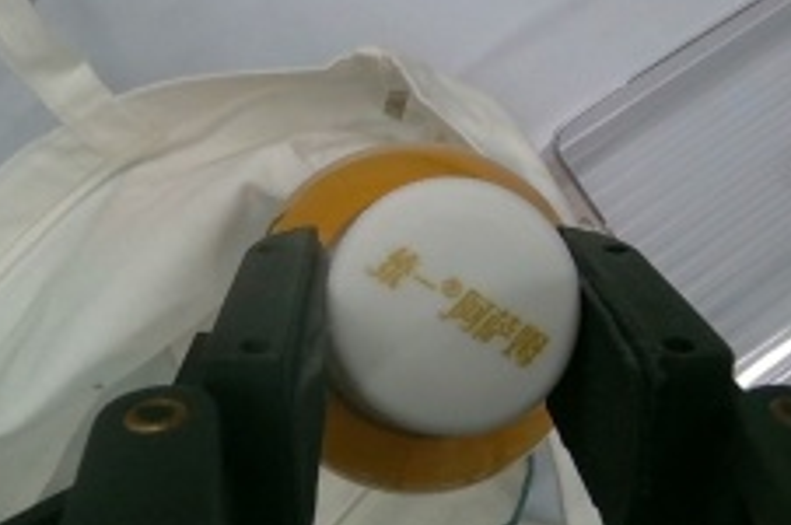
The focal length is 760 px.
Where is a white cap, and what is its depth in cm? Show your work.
Position in the image: (453, 288)
Endpoints: (451, 180), (451, 435)
Span in pixels = 435 - 180 = 255 px
Real span ≈ 3.0 cm
Depth = focal length * real span / span in pixels = 760 * 3.0 / 255 = 8.9 cm
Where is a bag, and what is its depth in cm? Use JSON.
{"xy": [36, 316], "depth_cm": 27.2}
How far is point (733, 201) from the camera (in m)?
0.36
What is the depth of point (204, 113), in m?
0.31
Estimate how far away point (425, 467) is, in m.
0.10
